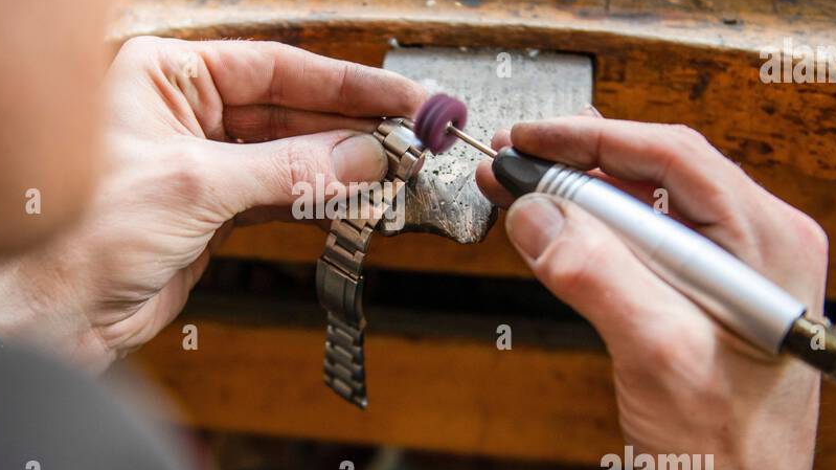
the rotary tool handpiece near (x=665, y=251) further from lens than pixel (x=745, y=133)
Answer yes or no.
No
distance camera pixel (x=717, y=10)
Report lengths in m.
Depth: 0.66 metres.
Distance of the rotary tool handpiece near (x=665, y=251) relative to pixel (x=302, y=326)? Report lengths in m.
Estimated: 0.29 metres.
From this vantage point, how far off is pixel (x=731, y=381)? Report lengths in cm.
About 52 centimetres.
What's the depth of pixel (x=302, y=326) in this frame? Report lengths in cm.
Approximately 77 centimetres.
